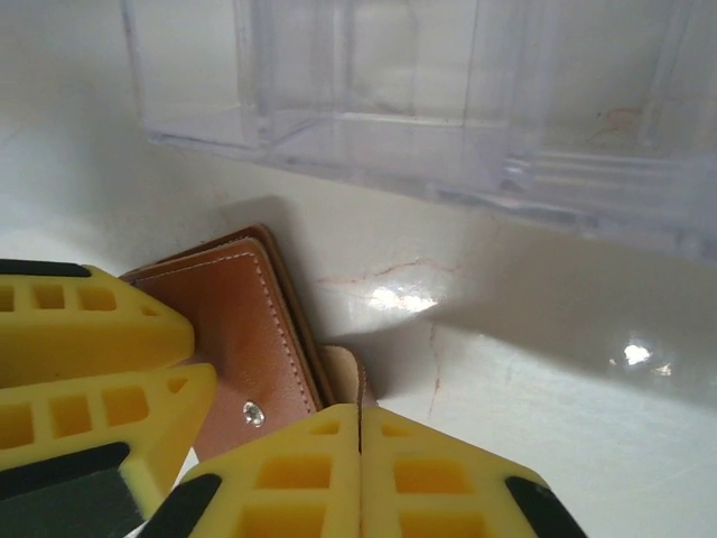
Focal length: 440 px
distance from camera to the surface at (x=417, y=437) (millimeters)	75
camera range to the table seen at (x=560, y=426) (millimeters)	105
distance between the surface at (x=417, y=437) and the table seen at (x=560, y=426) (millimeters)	50
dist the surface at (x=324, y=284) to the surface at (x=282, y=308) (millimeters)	15
